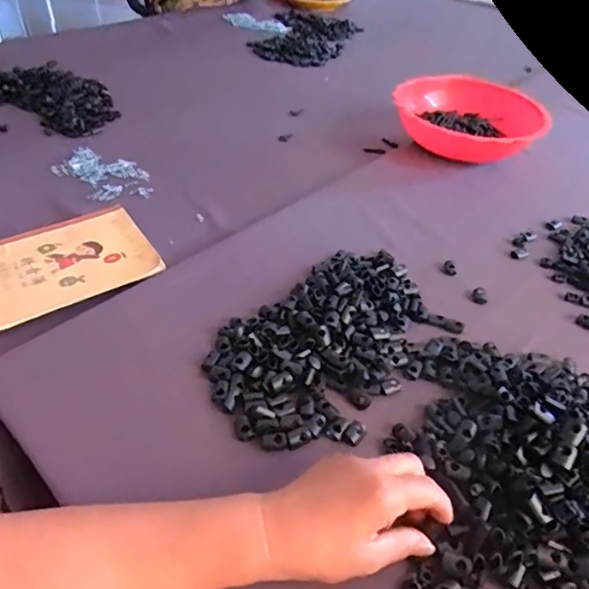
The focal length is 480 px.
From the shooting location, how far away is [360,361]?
472 millimetres

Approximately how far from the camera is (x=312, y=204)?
65.9 centimetres

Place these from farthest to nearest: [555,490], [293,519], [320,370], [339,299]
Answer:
[339,299] → [320,370] → [555,490] → [293,519]

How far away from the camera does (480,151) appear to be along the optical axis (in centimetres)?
76.3

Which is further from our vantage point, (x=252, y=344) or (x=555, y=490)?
(x=252, y=344)

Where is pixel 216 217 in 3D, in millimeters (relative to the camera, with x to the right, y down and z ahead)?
(-111, -109, 690)

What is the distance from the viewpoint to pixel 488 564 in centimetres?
34.1

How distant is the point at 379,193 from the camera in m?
0.705

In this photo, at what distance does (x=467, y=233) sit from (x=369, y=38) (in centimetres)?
95.8

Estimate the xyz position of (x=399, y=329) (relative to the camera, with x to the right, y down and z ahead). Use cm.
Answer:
(11.0, 3.6, 51.0)

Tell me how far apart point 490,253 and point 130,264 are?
45.7 centimetres

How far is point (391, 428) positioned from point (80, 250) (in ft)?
1.379

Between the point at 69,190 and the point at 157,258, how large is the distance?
295mm

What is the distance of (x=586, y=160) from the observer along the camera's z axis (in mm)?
867

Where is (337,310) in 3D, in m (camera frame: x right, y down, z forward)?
(0.045, 0.016, 0.500)

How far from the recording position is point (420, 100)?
0.889 m

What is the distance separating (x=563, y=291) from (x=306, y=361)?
346 mm

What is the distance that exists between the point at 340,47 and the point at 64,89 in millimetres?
736

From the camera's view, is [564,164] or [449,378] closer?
[449,378]

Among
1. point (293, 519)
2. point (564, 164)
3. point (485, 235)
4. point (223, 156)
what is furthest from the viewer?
point (564, 164)

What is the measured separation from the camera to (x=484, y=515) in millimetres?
364

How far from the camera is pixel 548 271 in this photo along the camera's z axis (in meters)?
0.618

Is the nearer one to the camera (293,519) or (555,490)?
(293,519)
